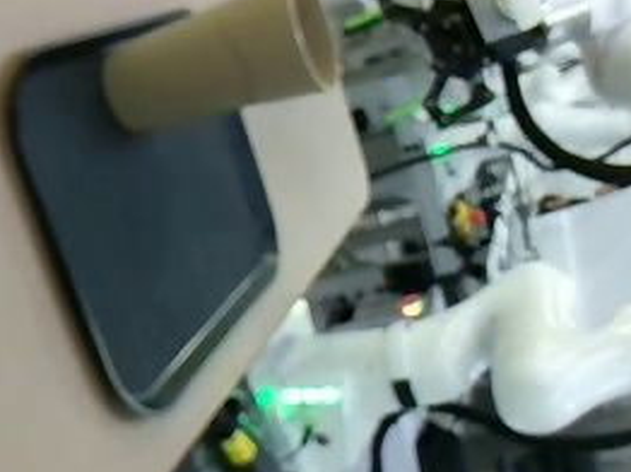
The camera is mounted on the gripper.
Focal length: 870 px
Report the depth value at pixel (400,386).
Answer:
Approximately 1064 millimeters.
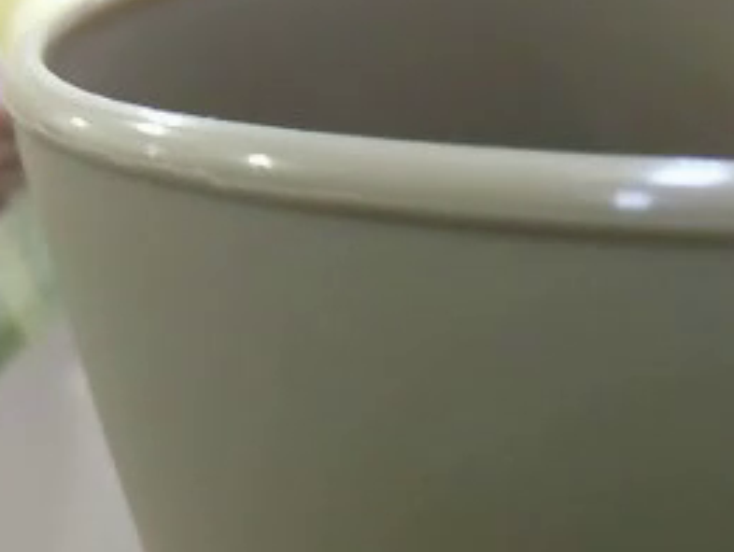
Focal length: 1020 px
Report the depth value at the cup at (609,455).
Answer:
Approximately 47 millimeters.
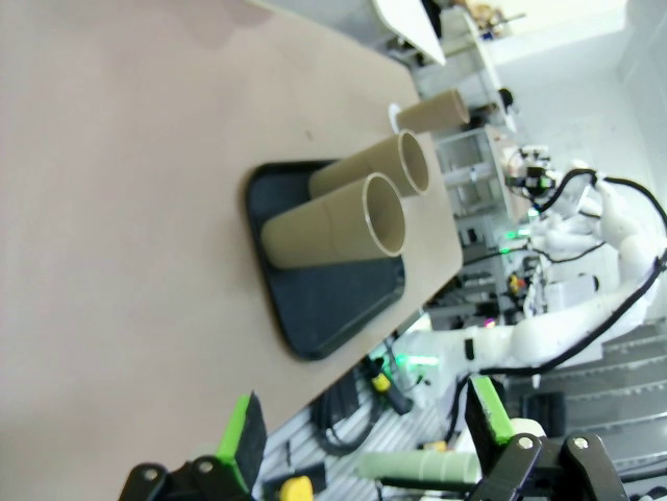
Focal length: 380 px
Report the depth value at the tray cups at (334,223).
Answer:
Approximately 370 millimeters.
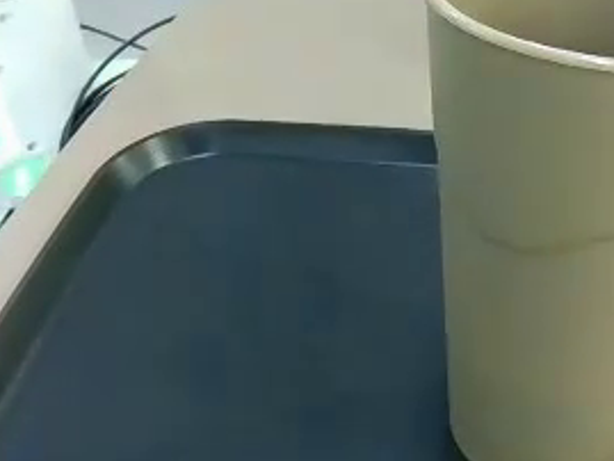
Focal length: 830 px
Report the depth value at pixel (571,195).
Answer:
Approximately 169 millimeters.
